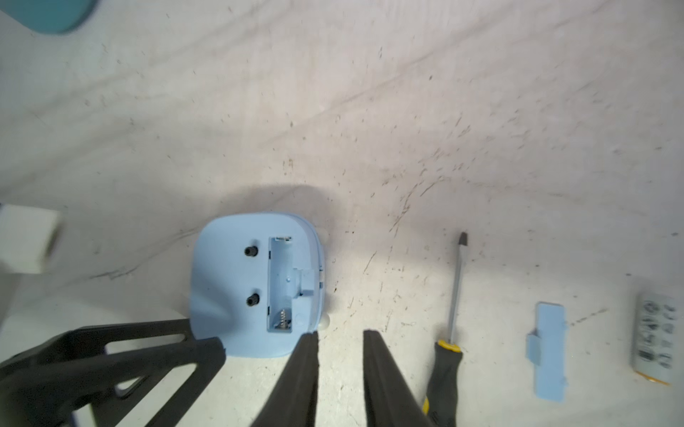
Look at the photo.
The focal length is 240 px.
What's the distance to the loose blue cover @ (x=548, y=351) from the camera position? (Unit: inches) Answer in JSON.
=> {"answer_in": 6.4}
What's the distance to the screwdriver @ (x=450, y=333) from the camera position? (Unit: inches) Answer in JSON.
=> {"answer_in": 6.8}
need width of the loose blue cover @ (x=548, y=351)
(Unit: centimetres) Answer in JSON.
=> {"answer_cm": 2.5}
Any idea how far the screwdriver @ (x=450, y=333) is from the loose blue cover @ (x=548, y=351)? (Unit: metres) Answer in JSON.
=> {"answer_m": 0.064}
